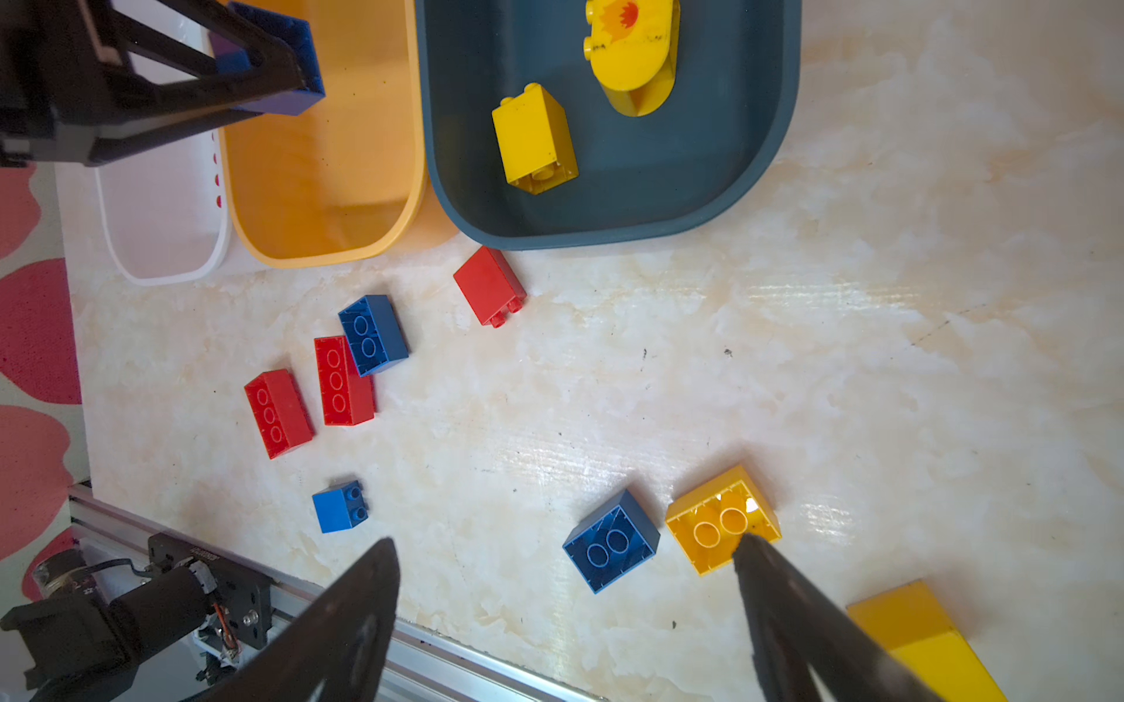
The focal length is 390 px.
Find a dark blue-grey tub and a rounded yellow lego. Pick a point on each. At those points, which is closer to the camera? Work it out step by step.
Dark blue-grey tub: at (665, 167), depth: about 21.5 cm
Rounded yellow lego: at (630, 47), depth: about 18.6 cm
Comparison: 18.6 < 21.5
Answer: rounded yellow lego
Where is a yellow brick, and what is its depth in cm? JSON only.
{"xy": [528, 118], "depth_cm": 20.8}
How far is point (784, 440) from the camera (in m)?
0.209
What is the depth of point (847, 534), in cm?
20.2
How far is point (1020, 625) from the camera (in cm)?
18.0
